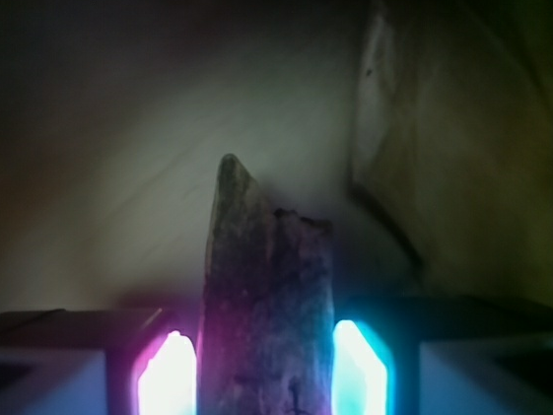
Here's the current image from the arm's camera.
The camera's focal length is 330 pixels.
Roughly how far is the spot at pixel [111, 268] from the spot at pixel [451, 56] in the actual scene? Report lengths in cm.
Roughly 10.6 centimetres.
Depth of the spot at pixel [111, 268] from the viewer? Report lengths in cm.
Roughly 8.5 centimetres.
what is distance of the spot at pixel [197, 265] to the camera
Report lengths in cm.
Roughly 8.6 centimetres.
